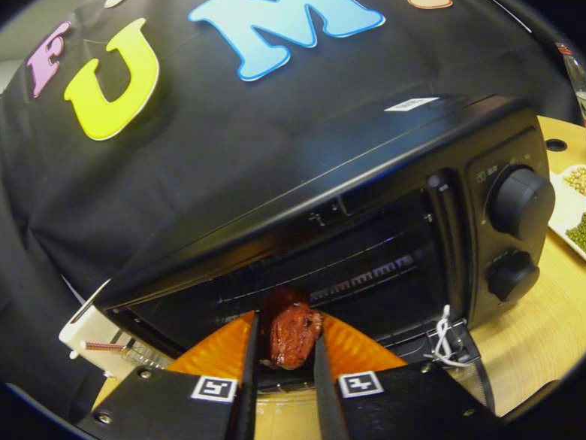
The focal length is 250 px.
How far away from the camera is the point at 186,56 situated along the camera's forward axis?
33.9 cm

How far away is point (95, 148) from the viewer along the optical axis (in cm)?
40.7

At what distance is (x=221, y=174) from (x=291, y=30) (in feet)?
1.14

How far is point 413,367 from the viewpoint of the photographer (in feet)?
0.21

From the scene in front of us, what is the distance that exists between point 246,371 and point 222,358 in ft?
0.05

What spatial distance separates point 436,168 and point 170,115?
472 mm

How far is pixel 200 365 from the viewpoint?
7.8cm

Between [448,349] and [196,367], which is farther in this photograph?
[448,349]

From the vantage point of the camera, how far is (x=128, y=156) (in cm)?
41.7

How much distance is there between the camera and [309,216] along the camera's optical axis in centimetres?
9.2

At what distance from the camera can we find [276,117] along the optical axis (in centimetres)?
38.8

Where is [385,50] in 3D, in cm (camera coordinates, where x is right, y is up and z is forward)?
(18.1, 35.5, 32.0)

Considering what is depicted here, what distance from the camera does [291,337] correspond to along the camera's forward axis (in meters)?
0.11

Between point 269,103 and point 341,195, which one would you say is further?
point 269,103

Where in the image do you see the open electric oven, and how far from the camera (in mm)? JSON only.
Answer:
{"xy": [397, 185], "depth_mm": 85}

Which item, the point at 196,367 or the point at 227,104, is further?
the point at 227,104

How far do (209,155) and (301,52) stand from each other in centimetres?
28.1

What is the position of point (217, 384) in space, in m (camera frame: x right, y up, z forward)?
(-0.024, -0.064, 0.061)
